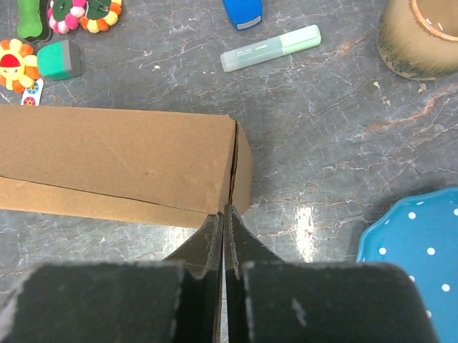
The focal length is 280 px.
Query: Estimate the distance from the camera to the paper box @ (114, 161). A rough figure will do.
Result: 7 inches
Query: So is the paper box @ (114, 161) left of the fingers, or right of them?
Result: Left
